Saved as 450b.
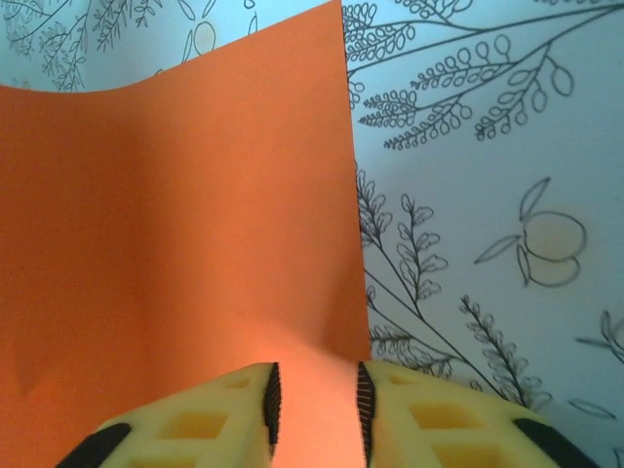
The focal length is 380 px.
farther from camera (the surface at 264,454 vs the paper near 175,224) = the paper near 175,224
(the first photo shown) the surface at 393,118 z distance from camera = 79 mm
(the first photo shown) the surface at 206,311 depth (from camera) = 122 mm
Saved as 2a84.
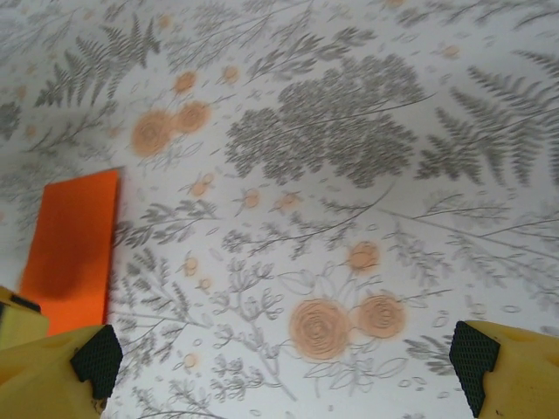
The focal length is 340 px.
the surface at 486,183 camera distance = 217 mm
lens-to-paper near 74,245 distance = 299 mm
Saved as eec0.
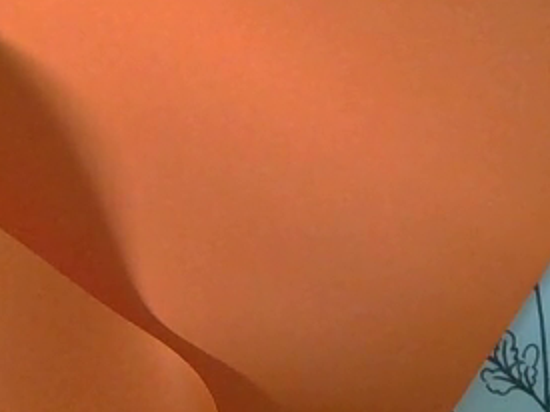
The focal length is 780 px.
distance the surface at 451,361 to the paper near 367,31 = 40 mm
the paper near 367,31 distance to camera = 94 mm
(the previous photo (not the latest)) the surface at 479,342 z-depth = 82 mm
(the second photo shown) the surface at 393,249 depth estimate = 224 mm
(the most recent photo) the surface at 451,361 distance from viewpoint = 95 mm
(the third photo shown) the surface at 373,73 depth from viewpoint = 94 mm
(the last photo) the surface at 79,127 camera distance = 95 mm
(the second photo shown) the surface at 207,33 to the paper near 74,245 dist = 228 mm
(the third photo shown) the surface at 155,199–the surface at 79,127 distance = 13 mm
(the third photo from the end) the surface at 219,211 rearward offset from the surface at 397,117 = 33 mm
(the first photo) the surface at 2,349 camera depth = 101 mm
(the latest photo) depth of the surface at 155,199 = 95 mm
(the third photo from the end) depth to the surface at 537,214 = 66 mm
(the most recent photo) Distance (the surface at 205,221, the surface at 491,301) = 35 mm
